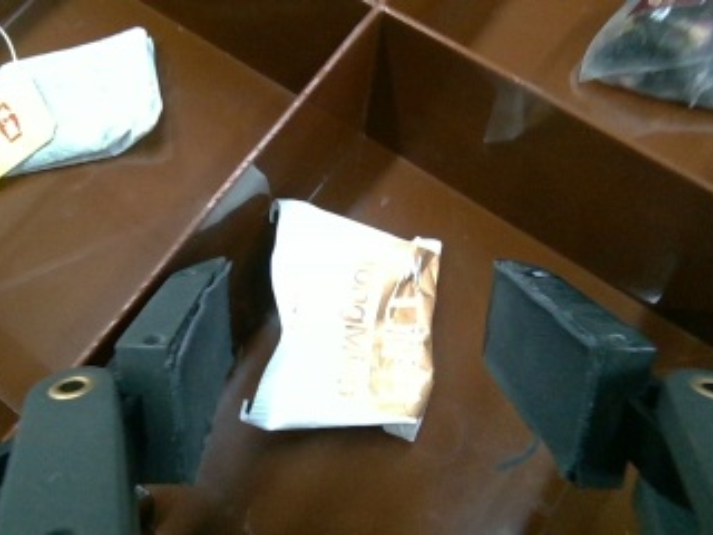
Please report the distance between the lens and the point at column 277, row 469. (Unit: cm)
12.1 cm
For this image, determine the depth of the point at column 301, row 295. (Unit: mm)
113 mm
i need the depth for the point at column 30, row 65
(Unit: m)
0.140 m
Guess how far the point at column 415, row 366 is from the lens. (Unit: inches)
4.5 in
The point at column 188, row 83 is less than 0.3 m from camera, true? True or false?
true
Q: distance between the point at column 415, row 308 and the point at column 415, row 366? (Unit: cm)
1.4 cm
